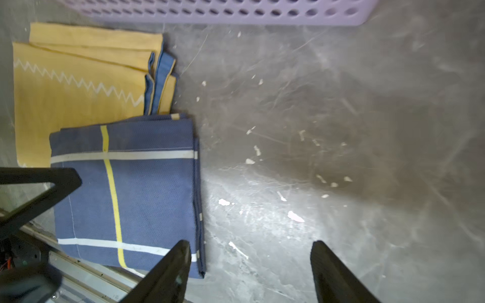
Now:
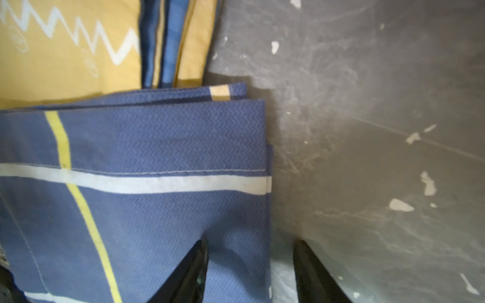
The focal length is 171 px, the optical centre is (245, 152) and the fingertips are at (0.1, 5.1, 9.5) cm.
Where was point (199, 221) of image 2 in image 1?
[164, 174]
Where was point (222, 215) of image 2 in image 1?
[175, 170]
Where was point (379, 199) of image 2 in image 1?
[242, 160]
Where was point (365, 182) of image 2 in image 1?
[235, 152]
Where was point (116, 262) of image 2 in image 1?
[121, 203]
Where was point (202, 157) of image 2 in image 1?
[166, 142]
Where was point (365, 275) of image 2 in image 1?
[242, 199]
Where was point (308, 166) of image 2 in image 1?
[213, 147]
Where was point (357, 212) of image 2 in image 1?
[234, 167]
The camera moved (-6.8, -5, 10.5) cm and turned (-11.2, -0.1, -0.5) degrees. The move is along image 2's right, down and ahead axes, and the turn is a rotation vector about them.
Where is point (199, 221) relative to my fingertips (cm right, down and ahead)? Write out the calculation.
Same point in image 1: (164, 174)
Lens distortion: small
Without the rotation = (164, 174) rotated by (11.2, 0.1, 0.5) degrees = (165, 140)
Disparity in y = 140 − 221 = -81 px
Pixels from centre = 140 − 152 = -12 px
Depth = (focal length × move down − pixels from centre × move ahead) / disparity = (171 × (-5) − (-12) × 10.5) / (-81) = (-855 − (-126)) / (-81) = -729 / (-81) = 9.0 cm
Right of the camera ≈ -2.4 cm
Down from the camera ≈ 3.4 cm
From the fingertips = (right, down, depth) − fingertips = (-2.4, 3.4, 9.0) − (0.1, 5.1, 9.5) = (-2.5, -1.7, -0.5) cm
Between the fingers? maybe
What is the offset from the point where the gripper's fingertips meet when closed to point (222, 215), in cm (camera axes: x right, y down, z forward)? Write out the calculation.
Same point in image 1: (175, 170)
Lens distortion: small
Without the rotation = (175, 170) rotated by (11.2, 0.1, 0.5) degrees = (175, 136)
Disparity in y = 136 − 215 = -79 px
Pixels from centre = 136 − 152 = -16 px
Depth = (focal length × move down − pixels from centre × move ahead) / disparity = (171 × (-5) − (-16) × 10.5) / (-79) = (-855 − (-168)) / (-79) = -687 / (-79) = 8.7 cm
Right of the camera ≈ -1.2 cm
Down from the camera ≈ 3.0 cm
From the fingertips = (right, down, depth) − fingertips = (-1.2, 3.0, 8.7) − (0.1, 5.1, 9.5) = (-1.3, -2.1, -0.8) cm
Between the fingers? no
